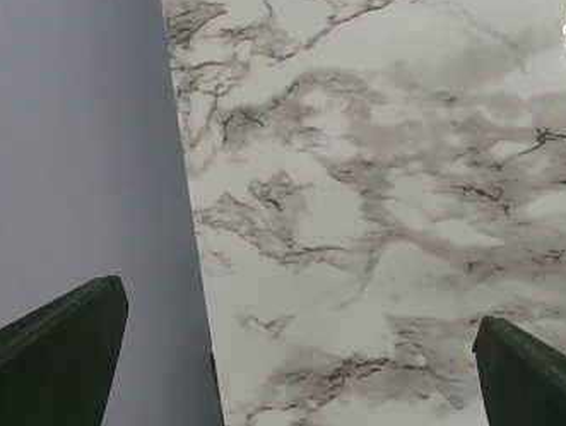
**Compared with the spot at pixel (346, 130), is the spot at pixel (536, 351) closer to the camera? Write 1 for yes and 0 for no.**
1

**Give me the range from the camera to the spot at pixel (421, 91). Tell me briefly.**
Looks like 25.1cm.

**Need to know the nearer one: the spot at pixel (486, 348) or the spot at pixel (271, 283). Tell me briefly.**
Closer: the spot at pixel (486, 348)

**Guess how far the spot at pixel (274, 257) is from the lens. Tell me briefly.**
31.1cm or so.

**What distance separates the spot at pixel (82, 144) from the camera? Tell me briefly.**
Estimated at 33.4cm.

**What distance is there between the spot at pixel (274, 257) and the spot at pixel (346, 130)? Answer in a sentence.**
They're about 7.2cm apart.

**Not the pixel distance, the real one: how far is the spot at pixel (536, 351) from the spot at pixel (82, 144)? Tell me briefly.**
Straight line: 26.9cm.

